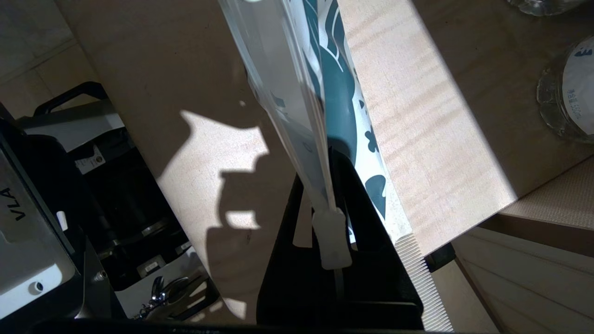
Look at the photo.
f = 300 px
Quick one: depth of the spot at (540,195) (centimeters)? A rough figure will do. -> About 19cm.
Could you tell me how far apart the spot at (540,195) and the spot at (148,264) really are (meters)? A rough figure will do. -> About 0.79m.
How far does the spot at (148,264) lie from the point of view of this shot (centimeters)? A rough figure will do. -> About 73cm.
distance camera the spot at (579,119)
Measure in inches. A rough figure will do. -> About 7in.
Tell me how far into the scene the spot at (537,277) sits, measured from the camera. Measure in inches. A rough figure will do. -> About 24in.
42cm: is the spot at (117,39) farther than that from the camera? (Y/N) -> N.
